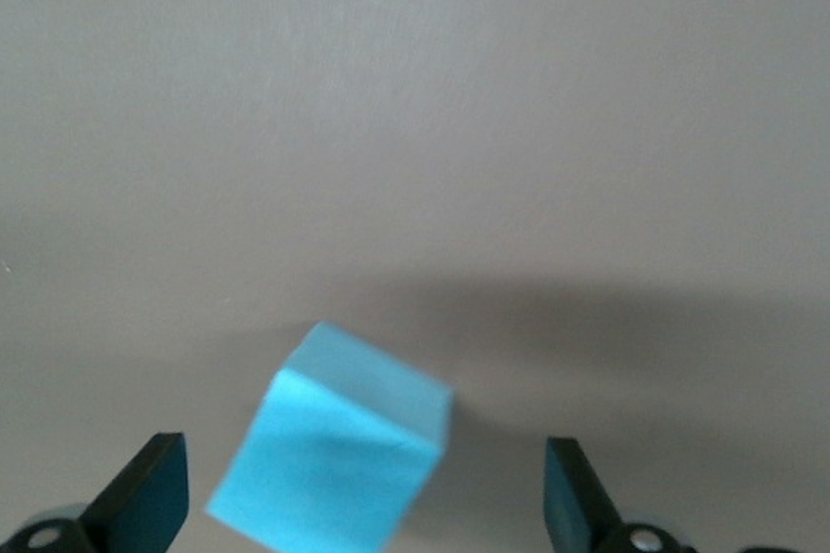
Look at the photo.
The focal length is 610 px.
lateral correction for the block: left
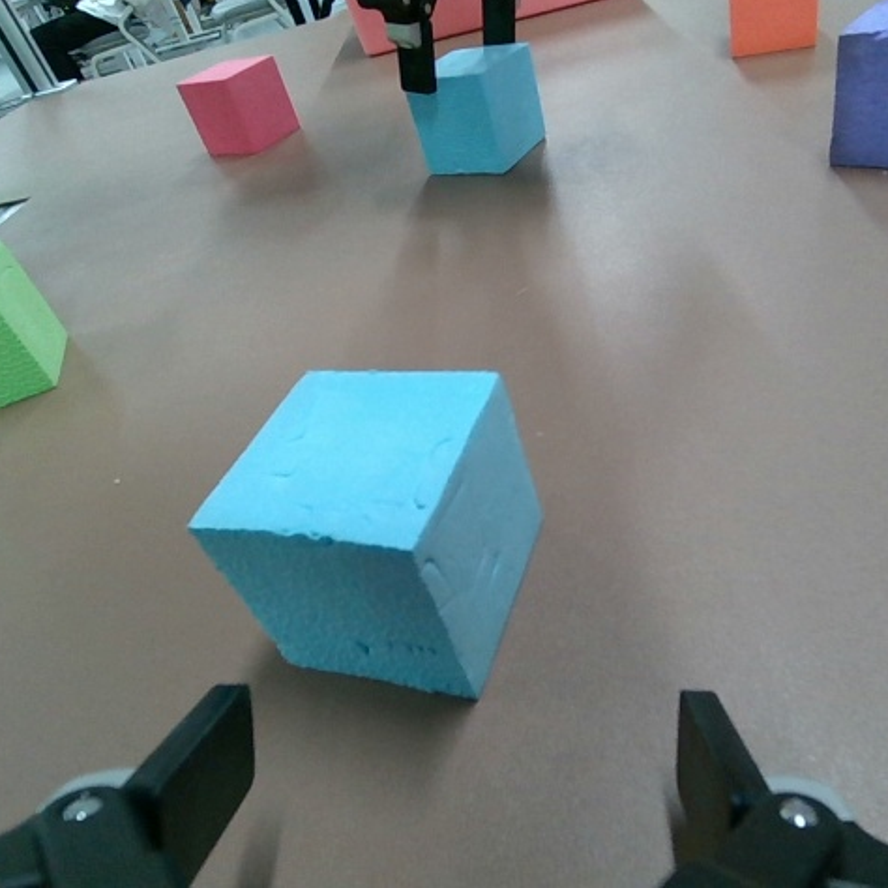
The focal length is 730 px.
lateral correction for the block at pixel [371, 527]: left
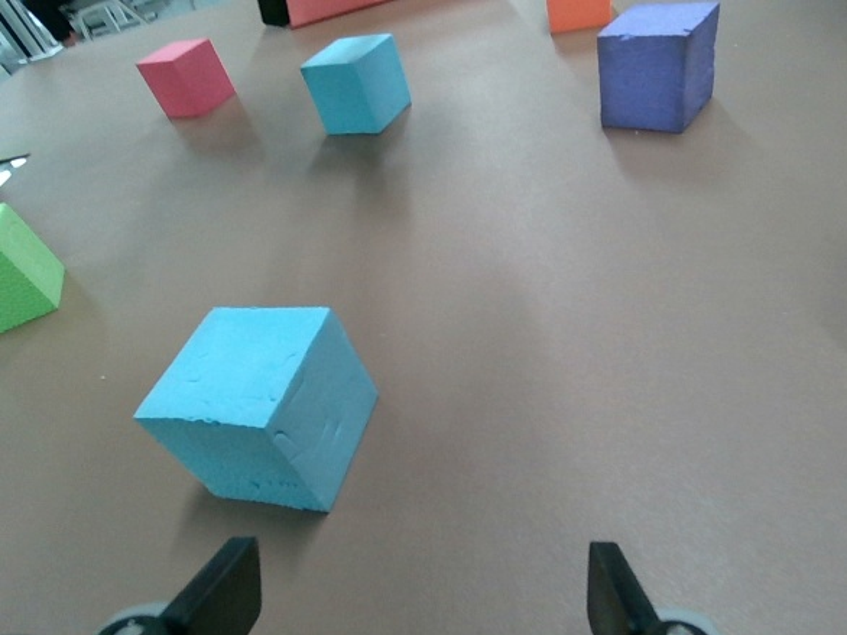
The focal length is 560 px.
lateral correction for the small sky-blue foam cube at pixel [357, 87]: left
